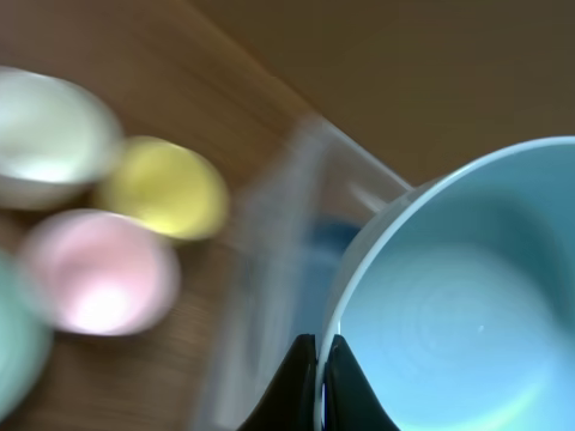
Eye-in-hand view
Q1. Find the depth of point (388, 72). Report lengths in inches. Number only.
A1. 19.8

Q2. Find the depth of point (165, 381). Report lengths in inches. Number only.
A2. 12.9

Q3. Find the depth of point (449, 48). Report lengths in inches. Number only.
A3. 17.9

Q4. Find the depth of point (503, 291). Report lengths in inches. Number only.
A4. 5.3

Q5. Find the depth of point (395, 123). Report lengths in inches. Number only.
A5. 22.4

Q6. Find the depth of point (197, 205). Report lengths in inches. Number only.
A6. 13.0

